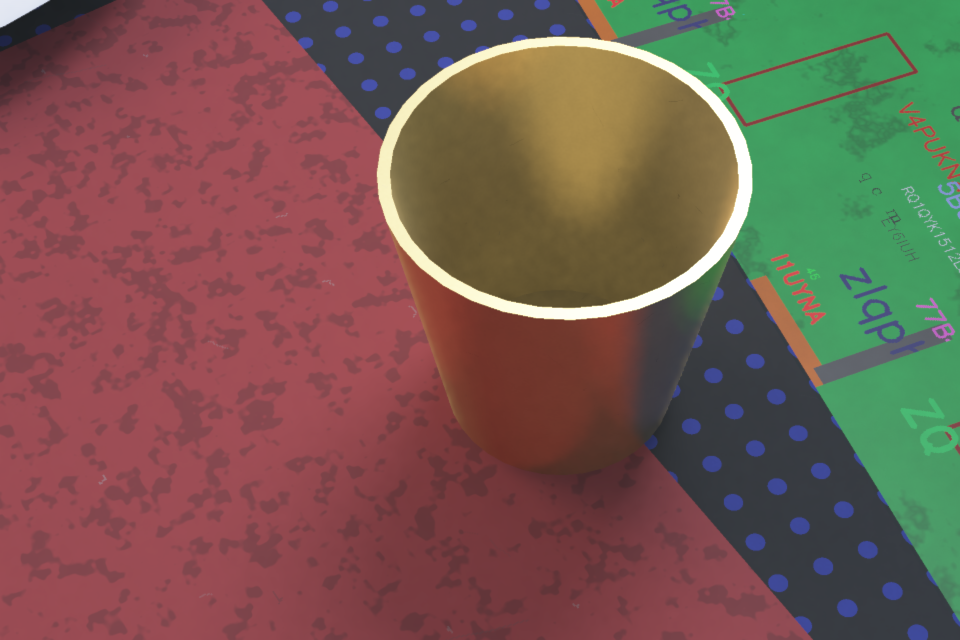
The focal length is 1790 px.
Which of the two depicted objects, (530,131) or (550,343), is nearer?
(550,343)

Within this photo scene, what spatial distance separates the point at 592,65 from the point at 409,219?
6.0 cm

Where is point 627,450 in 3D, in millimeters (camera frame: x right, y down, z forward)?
(39, 34, 466)

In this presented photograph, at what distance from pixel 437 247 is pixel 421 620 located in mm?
95

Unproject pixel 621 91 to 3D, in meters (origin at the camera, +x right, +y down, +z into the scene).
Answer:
(0.035, -0.057, 0.447)

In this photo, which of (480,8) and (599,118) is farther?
(480,8)

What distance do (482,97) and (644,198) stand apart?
52mm

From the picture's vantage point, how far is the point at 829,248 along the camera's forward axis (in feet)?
4.70

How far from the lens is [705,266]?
1.308ft

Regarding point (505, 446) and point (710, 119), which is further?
point (505, 446)

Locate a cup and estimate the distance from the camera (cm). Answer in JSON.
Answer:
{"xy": [563, 225], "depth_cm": 48.2}

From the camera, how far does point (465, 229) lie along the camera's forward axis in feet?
1.54

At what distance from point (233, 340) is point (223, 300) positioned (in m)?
0.01

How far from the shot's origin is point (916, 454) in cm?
131.4

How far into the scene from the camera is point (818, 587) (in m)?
0.45

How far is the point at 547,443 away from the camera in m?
0.45

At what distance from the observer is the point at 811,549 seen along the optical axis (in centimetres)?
45.4

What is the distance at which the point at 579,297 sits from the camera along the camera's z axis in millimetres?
497
